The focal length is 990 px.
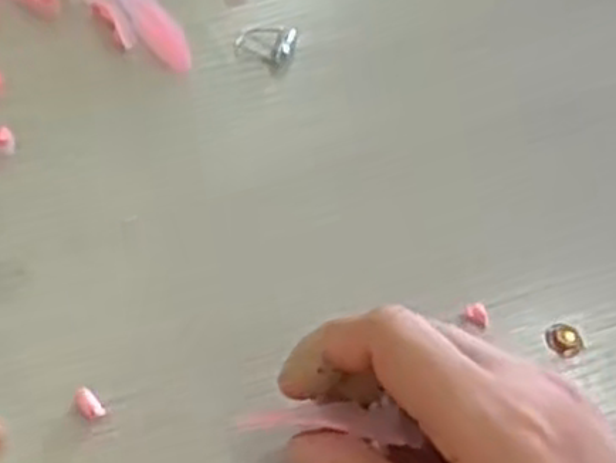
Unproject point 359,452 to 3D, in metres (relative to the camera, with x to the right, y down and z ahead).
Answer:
(0.014, 0.063, 0.286)

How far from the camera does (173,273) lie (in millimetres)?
345

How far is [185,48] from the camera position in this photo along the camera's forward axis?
401 mm

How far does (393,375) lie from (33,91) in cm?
19.3

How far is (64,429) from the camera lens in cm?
30.3

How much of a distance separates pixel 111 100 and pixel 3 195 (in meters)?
0.060

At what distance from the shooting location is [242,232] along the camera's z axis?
35.8 cm

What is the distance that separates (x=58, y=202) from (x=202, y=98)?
0.239 ft

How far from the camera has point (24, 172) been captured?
358mm

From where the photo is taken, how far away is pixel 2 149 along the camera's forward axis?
1.176ft

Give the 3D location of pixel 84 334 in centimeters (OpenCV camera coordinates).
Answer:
(-7.5, 3.4, 32.5)

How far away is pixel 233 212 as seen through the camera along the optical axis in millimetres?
363

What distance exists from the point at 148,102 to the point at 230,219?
2.46 inches

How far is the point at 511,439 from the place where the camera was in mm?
258

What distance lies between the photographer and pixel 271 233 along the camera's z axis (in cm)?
36.0

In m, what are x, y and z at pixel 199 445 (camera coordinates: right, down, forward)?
(-0.034, 0.067, 0.308)

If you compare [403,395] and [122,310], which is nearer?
[403,395]

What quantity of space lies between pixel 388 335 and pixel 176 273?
99mm

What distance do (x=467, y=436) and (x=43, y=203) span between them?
17.5 cm
